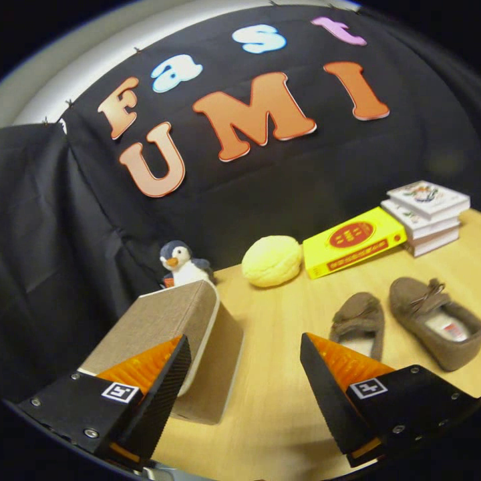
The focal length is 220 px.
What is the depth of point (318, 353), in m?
0.112
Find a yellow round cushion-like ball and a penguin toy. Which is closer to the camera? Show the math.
Yellow round cushion-like ball: pixel (272, 259), depth ≈ 53.4 cm
Penguin toy: pixel (189, 269), depth ≈ 65.7 cm
Depths: 53.4 < 65.7
Answer: yellow round cushion-like ball
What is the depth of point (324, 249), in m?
0.557
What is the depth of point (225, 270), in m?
0.798
